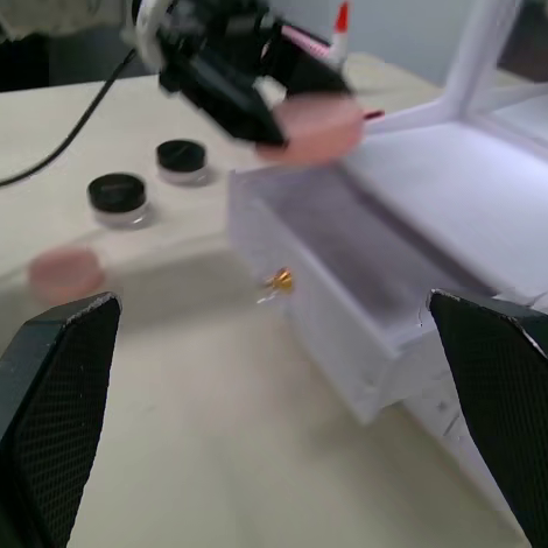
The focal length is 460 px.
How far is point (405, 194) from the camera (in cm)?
25.0
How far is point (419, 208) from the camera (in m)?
0.241
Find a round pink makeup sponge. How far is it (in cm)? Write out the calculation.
Position in the image: (65, 274)
Opposite edges: (30, 286), (99, 263)
Size in pixels = √((99 − 30)² + (286 − 263)²) = 73 px
Real size ≈ 5.2 cm
Depth = focal length × real size / size in pixels = 460 × 5.2 / 73 = 32.8 cm
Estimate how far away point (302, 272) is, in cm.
21.9
